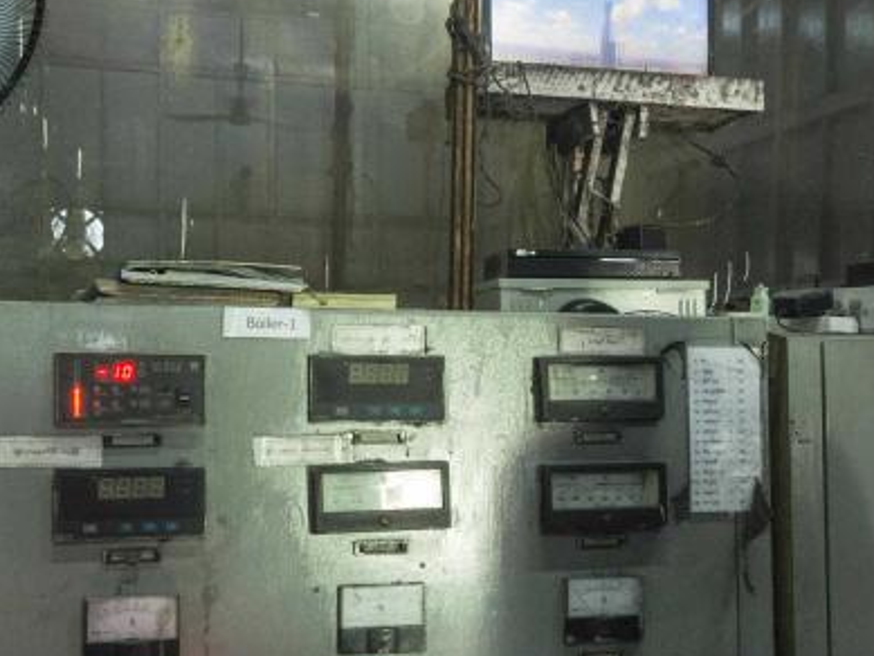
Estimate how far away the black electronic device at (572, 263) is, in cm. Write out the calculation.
Edges: (487, 263), (681, 263)
True span ≈ 29.4 cm
Span in the image = 681 - 487 = 194 px
Focal length ≈ 1330 px
Distance = focal length * true span / span in the image = 1330 * 29.4 / 194 = 201.6 cm
